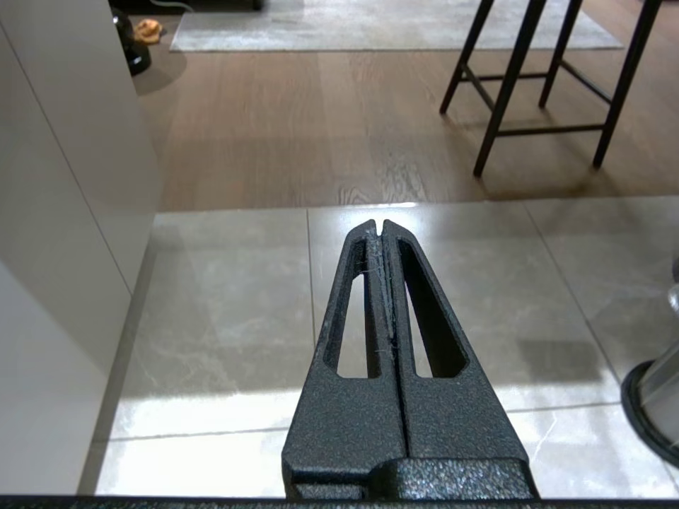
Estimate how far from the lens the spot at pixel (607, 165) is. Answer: 1.505 meters
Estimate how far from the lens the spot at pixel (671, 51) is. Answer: 2.189 meters
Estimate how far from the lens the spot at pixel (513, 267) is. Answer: 1.157 meters
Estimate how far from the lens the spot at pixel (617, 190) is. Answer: 1.405 meters
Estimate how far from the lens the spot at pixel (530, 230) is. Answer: 1.259 meters
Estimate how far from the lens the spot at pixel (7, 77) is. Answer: 0.537 meters
